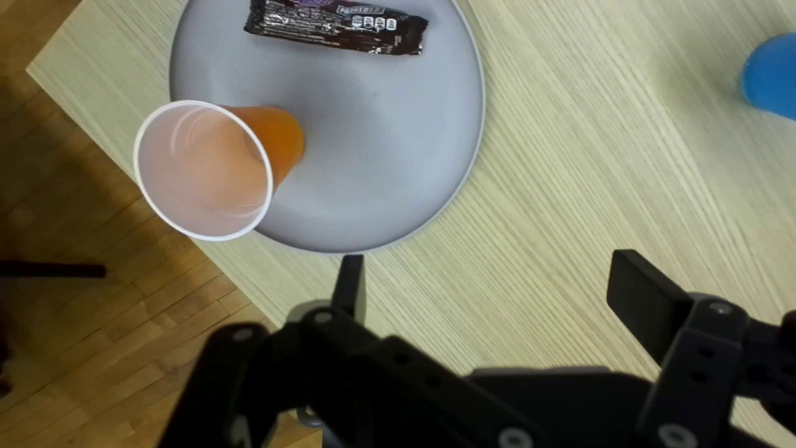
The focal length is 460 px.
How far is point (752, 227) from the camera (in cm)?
38.5
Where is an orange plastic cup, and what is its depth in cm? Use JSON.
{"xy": [218, 168], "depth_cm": 35.2}
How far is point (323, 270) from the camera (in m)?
0.437
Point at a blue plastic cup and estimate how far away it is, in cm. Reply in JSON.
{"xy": [773, 76], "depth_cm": 31.5}
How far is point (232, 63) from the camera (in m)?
0.385
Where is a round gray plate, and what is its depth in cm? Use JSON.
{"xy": [386, 156], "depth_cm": 39.7}
